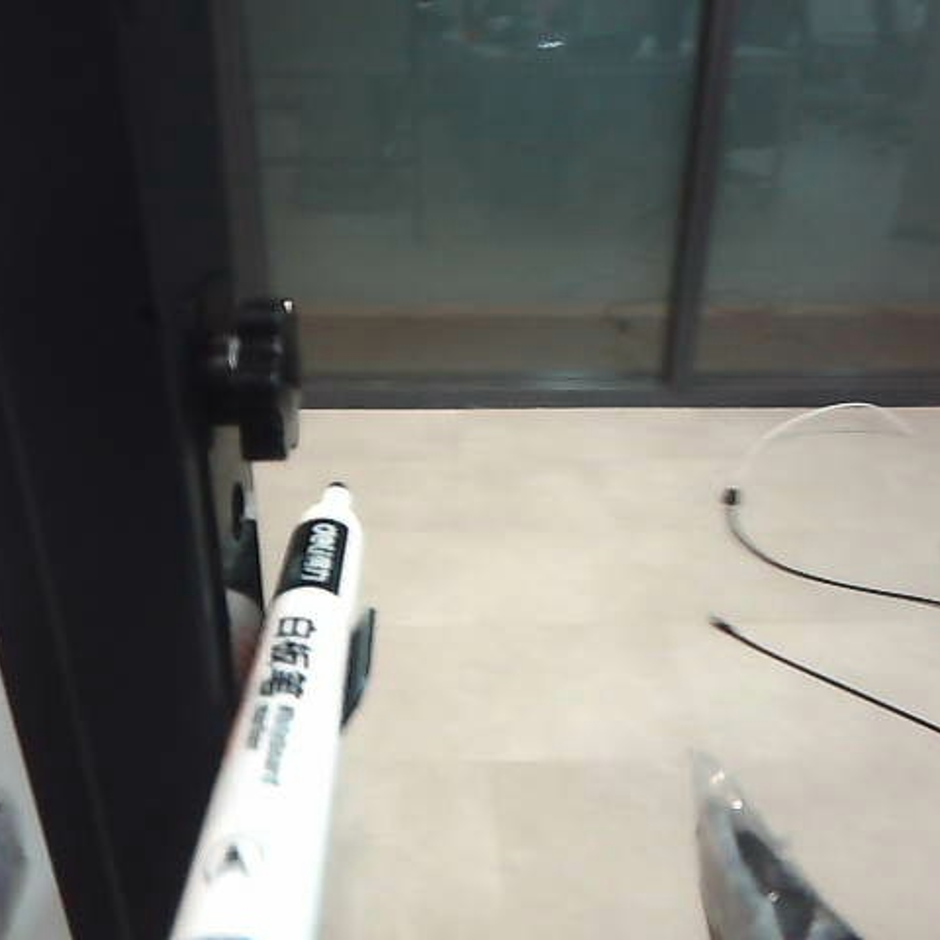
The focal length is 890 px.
Along the approach axis only, how far from the fingertips to the ungrasped slim white pen seen at (282,743)? Tell me briefly. About 1.9 centimetres.
What's the left-right separation from the fingertips to the ungrasped slim white pen seen at (282,743)? Tell me briefly. Close to 1.2 centimetres to the left.
